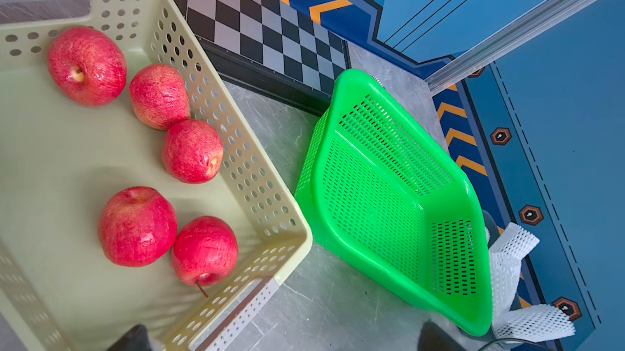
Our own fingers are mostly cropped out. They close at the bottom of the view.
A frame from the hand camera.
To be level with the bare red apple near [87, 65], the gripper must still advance 19.3 centimetres.
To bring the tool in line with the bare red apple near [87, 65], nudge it left.
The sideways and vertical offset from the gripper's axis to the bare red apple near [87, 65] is 17.1 centimetres left and 6.4 centimetres up.
